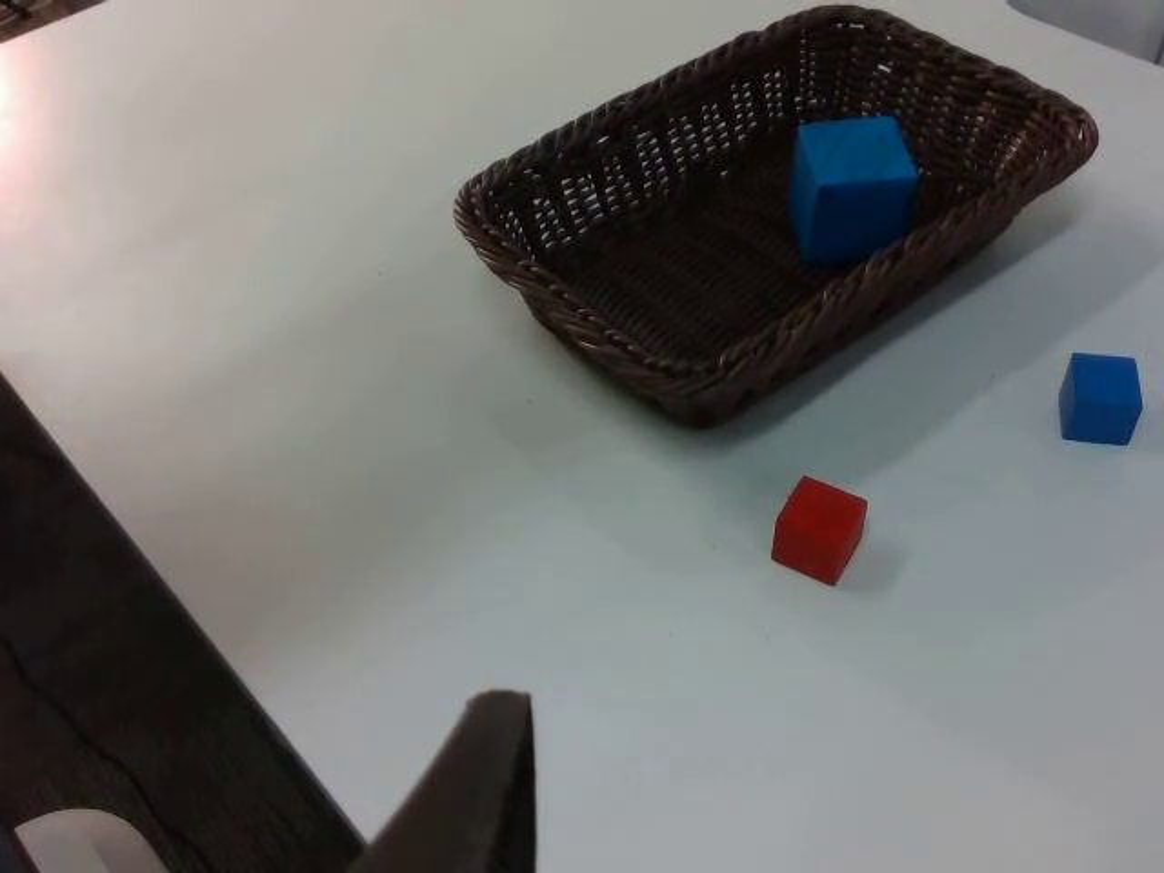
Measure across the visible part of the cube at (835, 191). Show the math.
True span ≈ 6.8 cm
Edges: (788, 191), (917, 191)
Span in the image = 917 − 788 = 129 px
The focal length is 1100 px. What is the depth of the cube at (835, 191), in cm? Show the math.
Depth = focal length × true span / span in the image = 1100 × 6.8 / 129 = 58.0 cm
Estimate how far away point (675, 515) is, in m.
0.498
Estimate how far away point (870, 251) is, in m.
0.583
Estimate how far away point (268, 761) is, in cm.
126.4
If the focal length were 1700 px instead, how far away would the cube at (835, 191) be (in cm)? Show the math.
Depth = focal length × true span / span in the image = 1700 × 6.8 / 129 = 89.6 cm
